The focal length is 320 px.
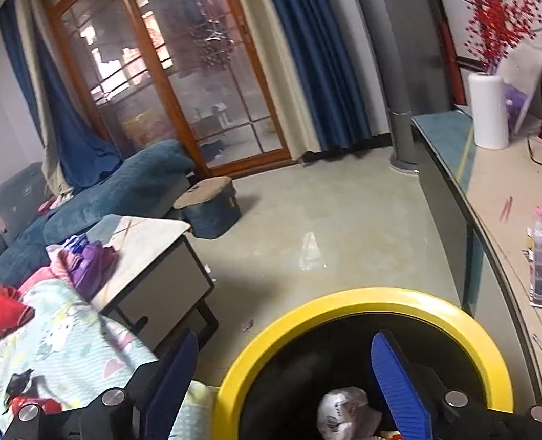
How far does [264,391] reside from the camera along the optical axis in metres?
0.306

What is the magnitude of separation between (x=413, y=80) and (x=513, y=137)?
817 mm

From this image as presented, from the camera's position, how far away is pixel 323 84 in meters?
1.705

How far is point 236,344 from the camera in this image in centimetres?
101.1

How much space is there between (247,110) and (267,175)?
1.794 feet

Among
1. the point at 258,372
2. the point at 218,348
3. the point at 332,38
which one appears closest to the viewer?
the point at 258,372

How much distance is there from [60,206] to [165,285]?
179.3 cm

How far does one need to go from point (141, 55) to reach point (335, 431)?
2678mm

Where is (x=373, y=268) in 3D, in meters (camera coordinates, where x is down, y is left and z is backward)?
(0.172, -0.376, -1.097)

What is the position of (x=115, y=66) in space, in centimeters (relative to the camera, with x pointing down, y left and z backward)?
(-136.5, 133.7, -225.0)

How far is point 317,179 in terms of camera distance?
6.191 ft

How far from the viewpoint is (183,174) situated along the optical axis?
2396 millimetres

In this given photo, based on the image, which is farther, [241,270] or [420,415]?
[241,270]

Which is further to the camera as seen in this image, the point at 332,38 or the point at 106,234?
the point at 332,38

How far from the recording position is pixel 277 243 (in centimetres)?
145.3

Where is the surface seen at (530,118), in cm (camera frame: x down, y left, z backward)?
(-32.8, -74.3, -64.7)

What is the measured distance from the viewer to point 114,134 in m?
2.568

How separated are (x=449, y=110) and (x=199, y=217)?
1.465m

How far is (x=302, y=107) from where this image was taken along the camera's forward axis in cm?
183.9

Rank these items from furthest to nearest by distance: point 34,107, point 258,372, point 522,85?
point 34,107 > point 522,85 > point 258,372

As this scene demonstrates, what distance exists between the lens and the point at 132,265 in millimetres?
821

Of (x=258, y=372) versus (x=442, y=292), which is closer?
(x=258, y=372)

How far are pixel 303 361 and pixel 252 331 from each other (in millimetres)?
738
